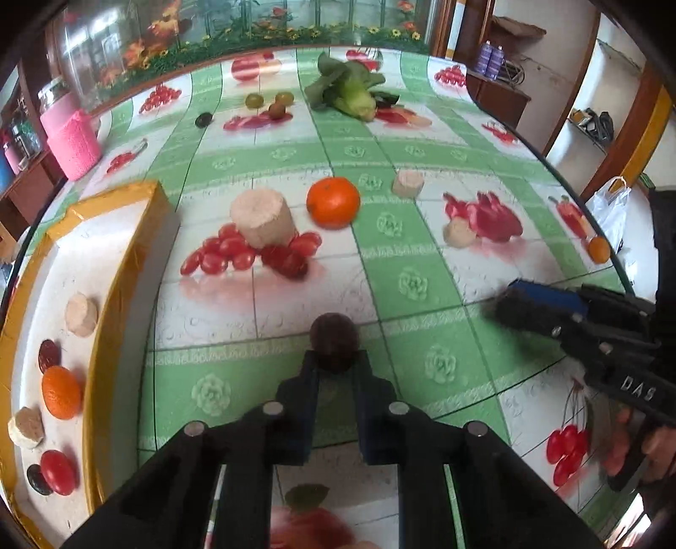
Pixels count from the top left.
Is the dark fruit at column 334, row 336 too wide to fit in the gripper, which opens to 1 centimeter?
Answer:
yes
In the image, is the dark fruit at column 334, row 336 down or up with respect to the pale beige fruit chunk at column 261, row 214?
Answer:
down
